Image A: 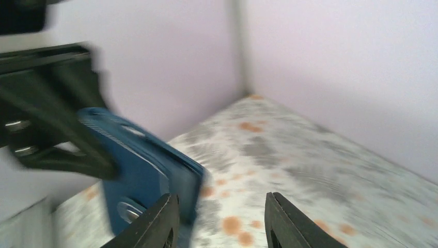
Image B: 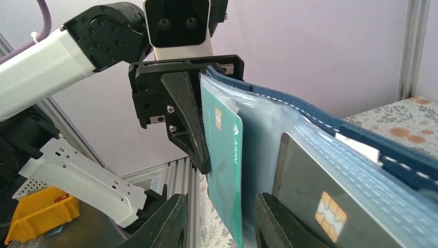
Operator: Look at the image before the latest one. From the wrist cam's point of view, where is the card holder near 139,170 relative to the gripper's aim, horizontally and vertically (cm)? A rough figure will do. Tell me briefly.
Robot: Approximately 4 cm to the left and 0 cm up.
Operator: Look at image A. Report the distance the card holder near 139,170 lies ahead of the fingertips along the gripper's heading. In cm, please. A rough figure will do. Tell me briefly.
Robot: 2 cm ahead.
